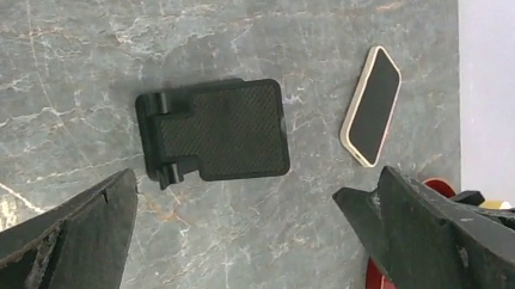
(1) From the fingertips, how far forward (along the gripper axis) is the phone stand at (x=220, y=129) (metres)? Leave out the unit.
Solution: 0.126
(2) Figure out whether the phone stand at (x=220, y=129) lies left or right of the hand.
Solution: left
